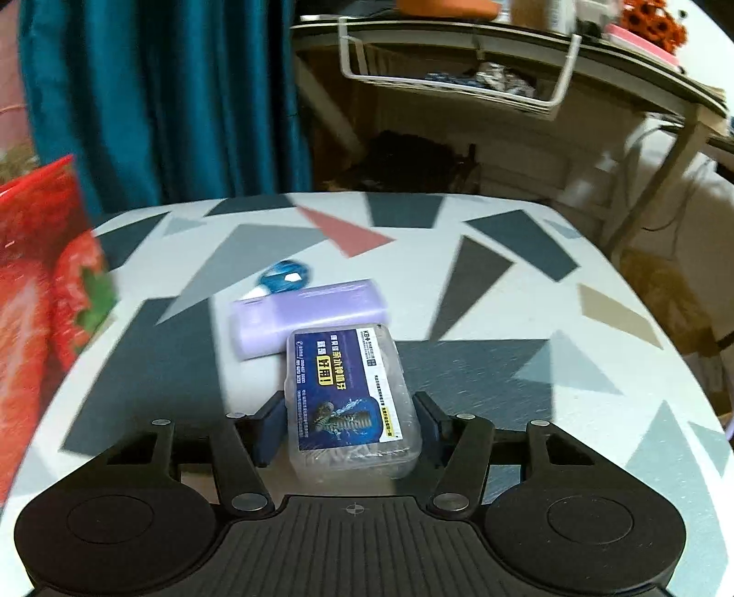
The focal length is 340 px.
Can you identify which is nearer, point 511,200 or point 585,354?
point 585,354

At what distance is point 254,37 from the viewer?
0.390m

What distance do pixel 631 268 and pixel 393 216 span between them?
782 millimetres

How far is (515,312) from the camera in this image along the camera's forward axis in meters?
0.236

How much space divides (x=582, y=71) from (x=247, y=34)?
495 mm

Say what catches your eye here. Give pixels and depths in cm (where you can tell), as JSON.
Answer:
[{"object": "patterned table", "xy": [505, 368], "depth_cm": 19.6}, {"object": "purple box", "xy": [308, 317], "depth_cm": 19.6}, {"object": "clear plastic case", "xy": [351, 395]}]

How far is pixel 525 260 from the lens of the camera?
29.5cm

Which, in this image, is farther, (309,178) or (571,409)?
(309,178)

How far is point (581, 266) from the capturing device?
29.3cm

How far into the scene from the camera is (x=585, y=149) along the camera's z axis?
705mm

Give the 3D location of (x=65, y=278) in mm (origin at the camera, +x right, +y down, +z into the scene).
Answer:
(-200, -31, 179)

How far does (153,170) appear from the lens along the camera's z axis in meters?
0.422

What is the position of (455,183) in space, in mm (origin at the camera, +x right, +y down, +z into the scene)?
(266, -347, 793)

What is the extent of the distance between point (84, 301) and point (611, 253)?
975mm

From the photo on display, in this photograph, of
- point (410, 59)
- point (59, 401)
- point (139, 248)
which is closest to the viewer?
point (59, 401)

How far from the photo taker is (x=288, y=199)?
0.403 m

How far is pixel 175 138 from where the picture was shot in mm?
408

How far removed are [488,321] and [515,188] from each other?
87.1 centimetres
